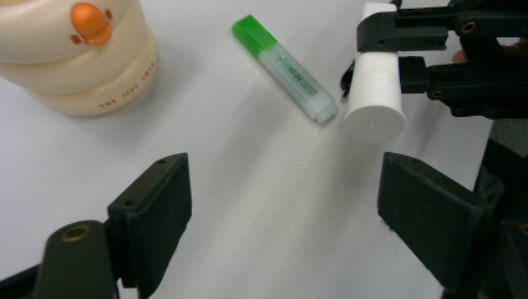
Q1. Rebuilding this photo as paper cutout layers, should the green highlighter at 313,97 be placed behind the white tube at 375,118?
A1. yes

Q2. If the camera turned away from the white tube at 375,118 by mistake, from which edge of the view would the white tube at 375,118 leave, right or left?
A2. right

